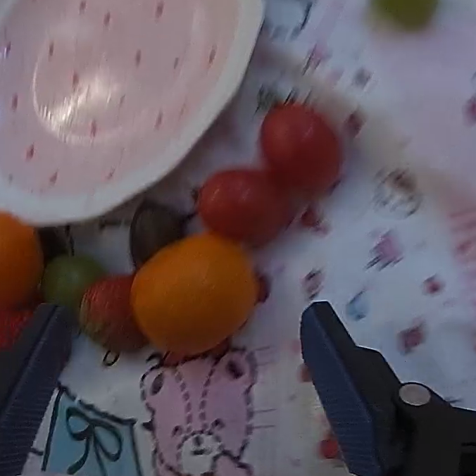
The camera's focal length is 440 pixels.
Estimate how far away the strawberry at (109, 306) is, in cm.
17.0
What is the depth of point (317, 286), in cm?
14.4
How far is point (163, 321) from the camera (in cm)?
13.9
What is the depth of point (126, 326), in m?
0.16
